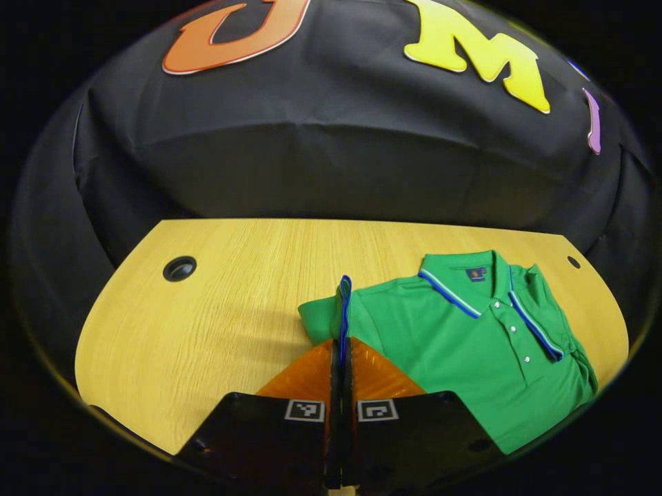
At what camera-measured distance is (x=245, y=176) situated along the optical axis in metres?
0.309

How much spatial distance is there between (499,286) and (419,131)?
27.7 centimetres

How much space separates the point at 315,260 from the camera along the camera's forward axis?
0.272m

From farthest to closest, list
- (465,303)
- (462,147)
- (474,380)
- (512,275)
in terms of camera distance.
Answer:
(462,147), (512,275), (465,303), (474,380)

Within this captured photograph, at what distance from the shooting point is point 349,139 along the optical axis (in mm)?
279

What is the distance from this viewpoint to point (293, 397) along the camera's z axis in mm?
72

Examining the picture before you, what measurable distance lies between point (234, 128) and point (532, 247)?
604 millimetres

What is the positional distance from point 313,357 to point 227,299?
139mm

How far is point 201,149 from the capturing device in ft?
0.889

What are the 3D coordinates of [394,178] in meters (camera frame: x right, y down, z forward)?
(0.097, -0.124, 0.319)

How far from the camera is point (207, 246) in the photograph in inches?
11.04

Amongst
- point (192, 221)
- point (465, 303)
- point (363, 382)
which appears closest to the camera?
point (363, 382)

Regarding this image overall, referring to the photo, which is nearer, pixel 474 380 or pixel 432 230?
pixel 474 380

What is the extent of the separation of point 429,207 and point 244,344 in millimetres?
360

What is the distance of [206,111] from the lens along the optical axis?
0.765 feet

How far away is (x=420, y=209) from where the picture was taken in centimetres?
35.7

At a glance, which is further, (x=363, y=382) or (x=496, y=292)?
(x=496, y=292)

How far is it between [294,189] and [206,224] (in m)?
0.164

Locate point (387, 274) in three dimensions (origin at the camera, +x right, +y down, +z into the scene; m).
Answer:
(0.068, 0.036, 0.256)

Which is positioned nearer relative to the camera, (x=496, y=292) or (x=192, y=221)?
(x=496, y=292)

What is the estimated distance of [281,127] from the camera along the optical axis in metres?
0.264

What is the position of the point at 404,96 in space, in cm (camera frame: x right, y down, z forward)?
(10.0, -25.0, 23.2)

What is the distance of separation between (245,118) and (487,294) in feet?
1.418
